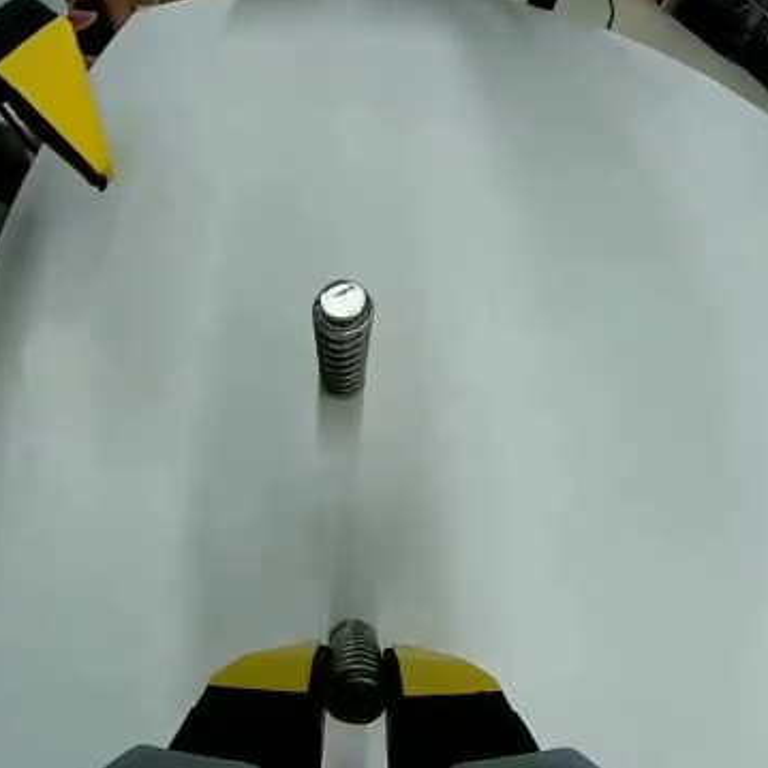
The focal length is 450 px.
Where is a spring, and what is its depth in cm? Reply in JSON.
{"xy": [341, 313], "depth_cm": 10.5}
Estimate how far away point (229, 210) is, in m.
0.177
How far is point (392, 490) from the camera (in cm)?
15.4
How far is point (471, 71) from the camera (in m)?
0.205
